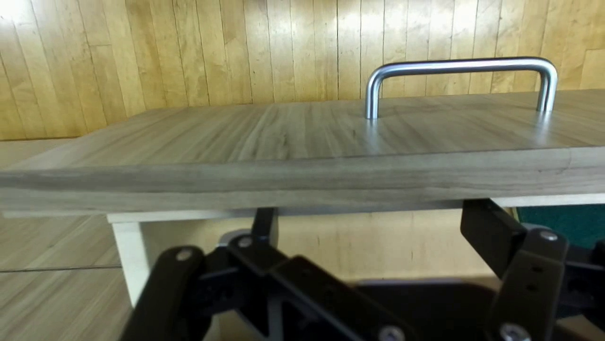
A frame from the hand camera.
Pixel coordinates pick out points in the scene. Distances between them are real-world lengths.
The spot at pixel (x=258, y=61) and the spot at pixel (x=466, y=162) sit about 84.0 centimeters from each other.
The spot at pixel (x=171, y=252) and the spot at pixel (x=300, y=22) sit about 87.1 centimeters from each other.
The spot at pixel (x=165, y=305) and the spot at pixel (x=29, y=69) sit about 110.4 centimeters from each other.
